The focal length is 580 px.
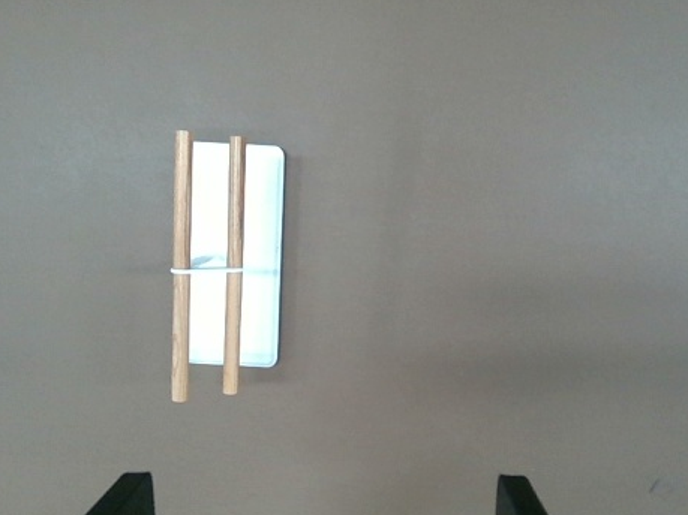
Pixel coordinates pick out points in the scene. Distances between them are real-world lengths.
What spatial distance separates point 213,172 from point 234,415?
0.273 m

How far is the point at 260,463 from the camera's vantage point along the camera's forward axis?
2.176ft

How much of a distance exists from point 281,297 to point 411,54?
296mm

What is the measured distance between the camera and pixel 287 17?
0.625m

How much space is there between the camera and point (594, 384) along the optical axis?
2.125 ft

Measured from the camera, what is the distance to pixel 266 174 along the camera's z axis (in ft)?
2.054

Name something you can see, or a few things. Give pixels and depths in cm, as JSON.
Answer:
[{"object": "white tray", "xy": [261, 226], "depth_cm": 63.2}]

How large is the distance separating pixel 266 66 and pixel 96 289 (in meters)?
0.307

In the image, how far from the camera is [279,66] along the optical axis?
62.9cm

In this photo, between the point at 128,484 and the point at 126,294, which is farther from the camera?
the point at 126,294

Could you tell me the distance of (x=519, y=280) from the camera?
64.1 cm

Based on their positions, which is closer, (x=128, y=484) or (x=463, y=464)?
(x=128, y=484)

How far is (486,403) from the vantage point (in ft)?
2.139

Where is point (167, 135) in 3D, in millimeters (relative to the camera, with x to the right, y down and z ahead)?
(-189, -130, 637)

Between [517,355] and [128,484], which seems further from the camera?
[517,355]

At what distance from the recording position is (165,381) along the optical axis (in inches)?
25.89

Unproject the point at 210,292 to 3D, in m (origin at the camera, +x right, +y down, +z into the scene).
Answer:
(-0.142, 0.038, 0.625)

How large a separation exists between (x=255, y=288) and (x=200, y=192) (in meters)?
0.119
